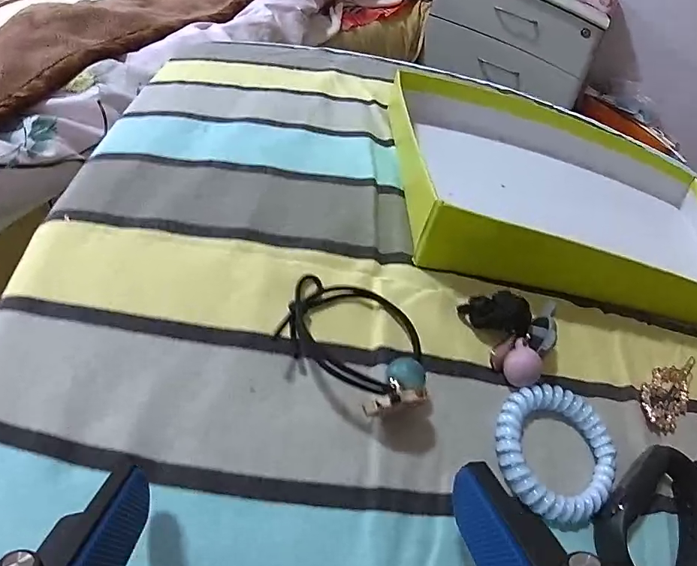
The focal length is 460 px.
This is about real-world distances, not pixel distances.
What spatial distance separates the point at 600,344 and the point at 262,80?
27.1 cm

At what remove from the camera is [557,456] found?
0.15 meters

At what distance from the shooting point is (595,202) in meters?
0.28

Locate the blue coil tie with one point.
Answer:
(553, 459)

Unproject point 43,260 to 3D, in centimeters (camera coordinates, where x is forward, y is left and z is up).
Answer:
(16.2, 12.5, 1.3)

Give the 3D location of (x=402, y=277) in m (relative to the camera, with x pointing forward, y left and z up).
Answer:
(0.191, -0.022, 0.003)

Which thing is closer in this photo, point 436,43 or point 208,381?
point 208,381

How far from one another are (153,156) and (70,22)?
47.5 centimetres

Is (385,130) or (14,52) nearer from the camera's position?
(385,130)

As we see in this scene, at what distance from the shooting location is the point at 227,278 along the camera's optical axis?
0.568 feet

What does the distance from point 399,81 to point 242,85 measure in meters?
0.11

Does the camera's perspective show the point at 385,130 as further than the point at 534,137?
No

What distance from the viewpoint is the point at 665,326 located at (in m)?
0.21

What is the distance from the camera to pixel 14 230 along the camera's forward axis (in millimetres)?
381

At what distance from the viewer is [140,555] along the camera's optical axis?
3.94 inches

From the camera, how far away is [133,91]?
0.42 m

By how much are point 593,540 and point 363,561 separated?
0.283 feet

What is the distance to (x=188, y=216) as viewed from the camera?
0.19 m
